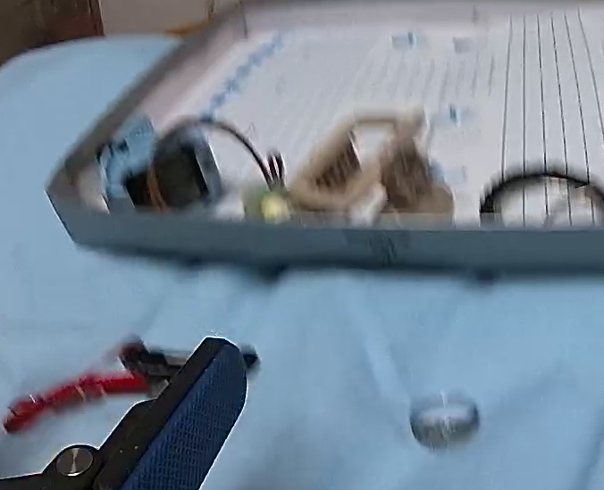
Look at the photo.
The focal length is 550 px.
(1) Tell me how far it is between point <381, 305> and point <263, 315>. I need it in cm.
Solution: 5.1 centimeters.
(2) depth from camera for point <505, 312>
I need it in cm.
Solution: 17.8 centimeters.
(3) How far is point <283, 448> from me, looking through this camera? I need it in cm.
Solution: 15.9 centimeters.
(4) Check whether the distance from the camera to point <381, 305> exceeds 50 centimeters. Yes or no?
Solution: No.
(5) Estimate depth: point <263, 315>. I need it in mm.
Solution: 220 millimeters.
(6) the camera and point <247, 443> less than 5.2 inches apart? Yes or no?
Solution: No.
